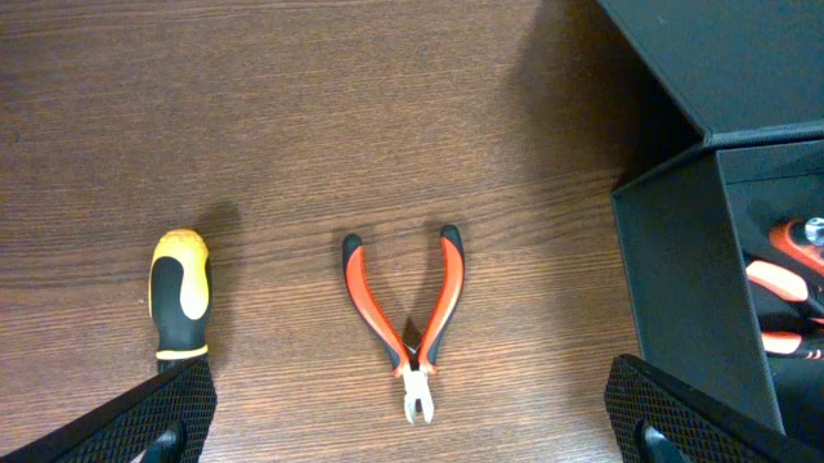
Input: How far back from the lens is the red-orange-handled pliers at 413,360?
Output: 23.0 centimeters
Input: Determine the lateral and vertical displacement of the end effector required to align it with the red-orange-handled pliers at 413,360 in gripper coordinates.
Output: 0.1 centimeters right / 9.2 centimeters down
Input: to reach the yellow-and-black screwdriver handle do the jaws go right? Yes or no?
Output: no
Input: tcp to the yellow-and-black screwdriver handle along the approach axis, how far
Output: 10.8 centimeters
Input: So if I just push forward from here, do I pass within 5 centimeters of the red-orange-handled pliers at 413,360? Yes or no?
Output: no
